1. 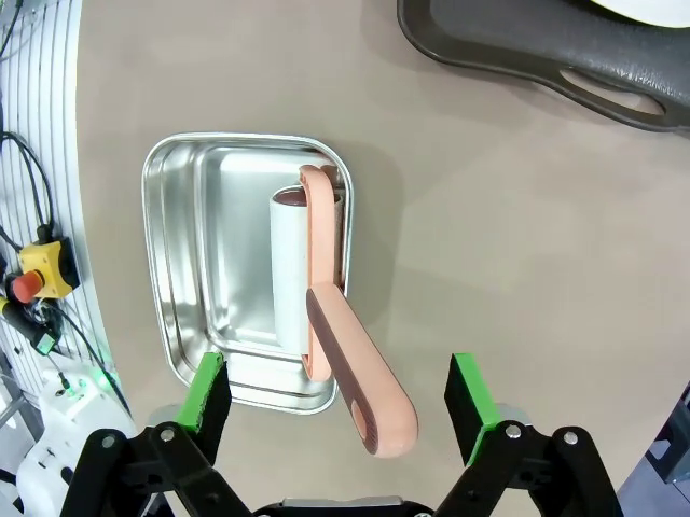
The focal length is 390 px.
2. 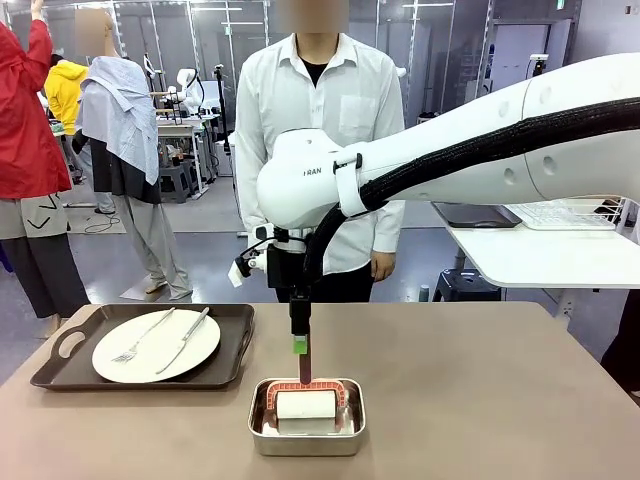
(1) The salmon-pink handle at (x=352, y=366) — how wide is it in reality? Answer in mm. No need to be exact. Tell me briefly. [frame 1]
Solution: 21 mm
